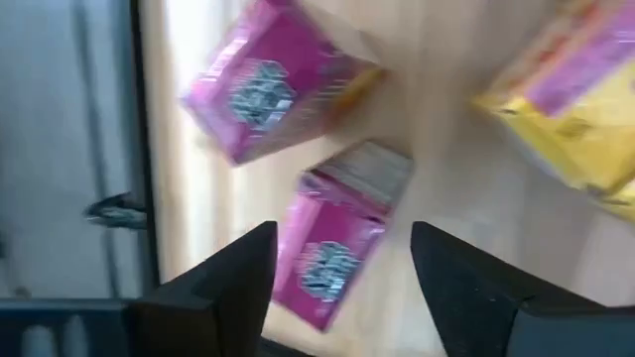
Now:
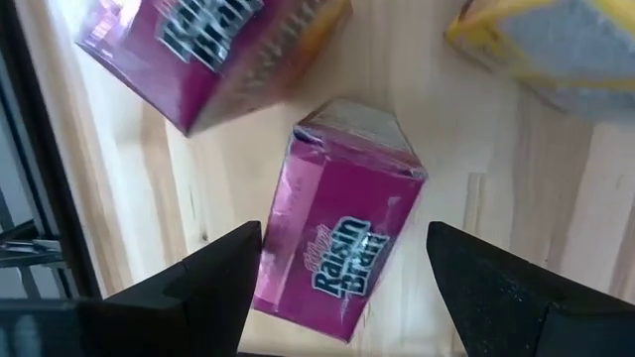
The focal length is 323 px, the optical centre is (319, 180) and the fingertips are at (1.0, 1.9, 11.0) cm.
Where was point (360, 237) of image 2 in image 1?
[339, 259]
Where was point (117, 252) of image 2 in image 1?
[180, 230]
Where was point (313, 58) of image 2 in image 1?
[352, 104]
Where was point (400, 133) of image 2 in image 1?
[397, 183]
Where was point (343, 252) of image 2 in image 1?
[324, 265]
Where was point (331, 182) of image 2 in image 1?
[324, 215]
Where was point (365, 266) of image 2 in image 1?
[341, 278]
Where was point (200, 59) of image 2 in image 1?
[250, 122]
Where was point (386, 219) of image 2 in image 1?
[358, 248]
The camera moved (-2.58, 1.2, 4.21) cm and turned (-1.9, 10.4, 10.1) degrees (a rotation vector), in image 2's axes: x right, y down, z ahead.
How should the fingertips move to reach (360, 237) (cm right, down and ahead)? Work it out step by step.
Same point in image 1: (339, 259)
Lens distortion: small
With the camera's turn undone = (339, 259) rotated by (1.9, -10.4, -10.1) degrees = (293, 248)
Disparity in x = 293 − 360 = -67 px
Pixels from centre = 293 − 319 = -26 px
Depth = (focal length × move right − pixels from centre × move ahead) / disparity = (323 × (-2.58) − (-26) × 4.21) / (-67) = (-833.34 − (-109.46)) / (-67) = -723.88 / (-67) = 10.8 cm
Right of the camera = (x − centre x) × depth / focal length = (360 − 319) × 10.8 / 323 = 1.4 cm
Down from the camera = (y − centre y) × depth / focal length = (237 − 180) × 10.8 / 323 = 1.9 cm
From the fingertips = (right, down, depth) − fingertips = (1.4, 1.9, 10.8) − (1.0, 1.9, 11.0) = (0.4, 0.0, -0.2) cm
Is that point where the fingertips would close? yes
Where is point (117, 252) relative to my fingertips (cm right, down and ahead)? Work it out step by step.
Same point in image 1: (180, 230)
Lens distortion: small
With the camera's turn undone = (180, 230) rotated by (1.9, -10.4, -10.1) degrees = (117, 255)
Disparity in y = 255 − 252 = 3 px, too small to triangulate
Estimated depth ≈ 27.7 cm
Right of the camera ≈ -17.6 cm
Down from the camera ≈ 6.3 cm
From the fingertips = (right, down, depth) − fingertips = (-17.6, 6.3, 27.7) − (1.0, 1.9, 11.0) = (-18.6, 4.4, 16.7) cm
Is that point where the fingertips would close? no
